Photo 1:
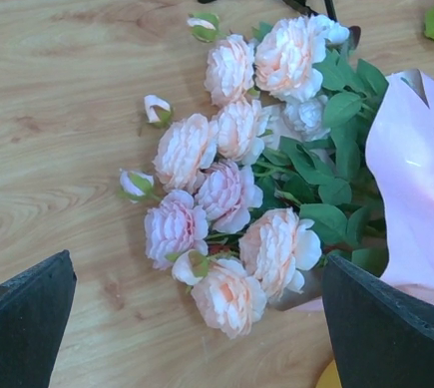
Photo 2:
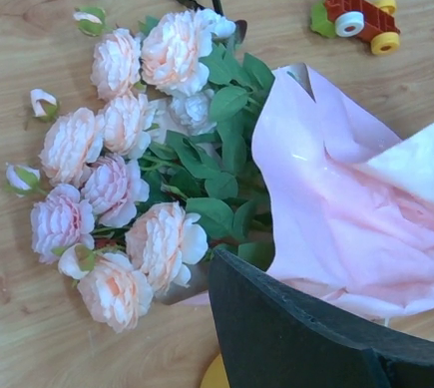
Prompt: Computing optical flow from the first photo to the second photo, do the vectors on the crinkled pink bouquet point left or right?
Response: Left.

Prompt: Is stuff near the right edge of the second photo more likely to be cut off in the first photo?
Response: Yes.

